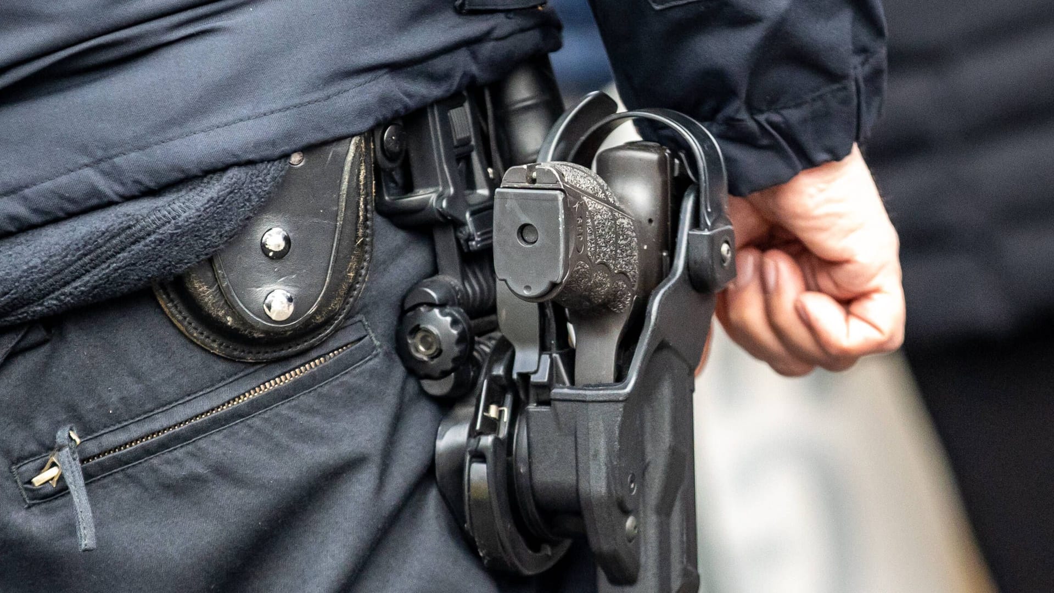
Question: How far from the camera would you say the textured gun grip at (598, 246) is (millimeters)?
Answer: The textured gun grip at (598, 246) sits about 593 mm away.

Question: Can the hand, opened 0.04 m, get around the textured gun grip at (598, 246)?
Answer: Yep.

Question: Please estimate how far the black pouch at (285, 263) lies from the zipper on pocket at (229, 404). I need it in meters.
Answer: approx 0.064 m

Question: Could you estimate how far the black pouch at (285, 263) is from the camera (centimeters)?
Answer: I'd say 60.1 cm.

